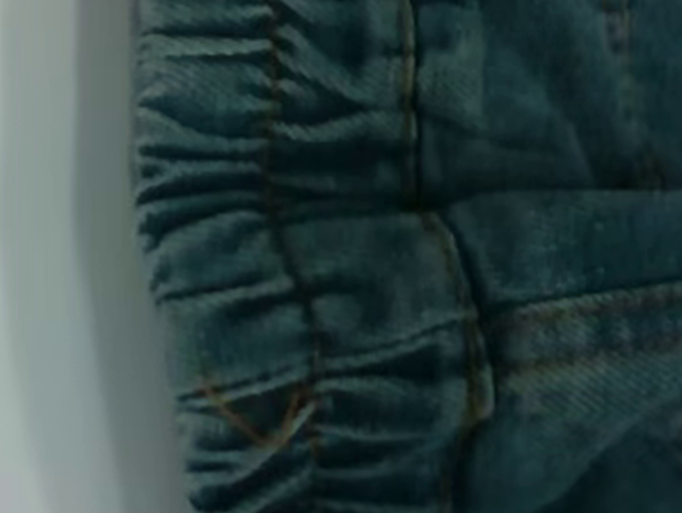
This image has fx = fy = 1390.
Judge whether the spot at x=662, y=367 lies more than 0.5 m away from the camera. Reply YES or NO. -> NO.
